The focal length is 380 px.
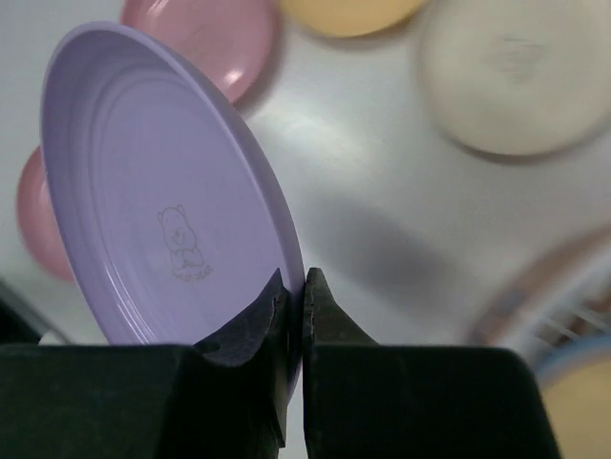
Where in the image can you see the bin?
[563,316]

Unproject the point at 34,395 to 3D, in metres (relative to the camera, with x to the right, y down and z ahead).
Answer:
(-0.023, 0.014, 0.031)

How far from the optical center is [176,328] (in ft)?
0.702

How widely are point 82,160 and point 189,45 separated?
0.291m

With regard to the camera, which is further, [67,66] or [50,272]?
[50,272]

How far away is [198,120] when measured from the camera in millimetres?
155

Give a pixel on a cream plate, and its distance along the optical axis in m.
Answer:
[516, 77], 0.352 m

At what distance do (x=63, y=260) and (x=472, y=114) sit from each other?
1.728ft

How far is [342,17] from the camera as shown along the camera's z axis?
388 mm

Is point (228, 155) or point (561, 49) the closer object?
point (228, 155)

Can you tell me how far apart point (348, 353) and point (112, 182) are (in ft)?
0.697

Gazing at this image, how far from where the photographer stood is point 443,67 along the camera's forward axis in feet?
1.213

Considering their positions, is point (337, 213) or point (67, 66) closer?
point (67, 66)

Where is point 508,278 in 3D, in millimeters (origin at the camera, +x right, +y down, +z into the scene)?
(192, 50, 367)

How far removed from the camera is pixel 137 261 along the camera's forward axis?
0.720ft

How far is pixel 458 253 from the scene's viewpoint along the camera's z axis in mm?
378

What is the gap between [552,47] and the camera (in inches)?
13.51

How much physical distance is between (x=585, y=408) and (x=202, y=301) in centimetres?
36.6

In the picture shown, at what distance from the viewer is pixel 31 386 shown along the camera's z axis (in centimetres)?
3.1
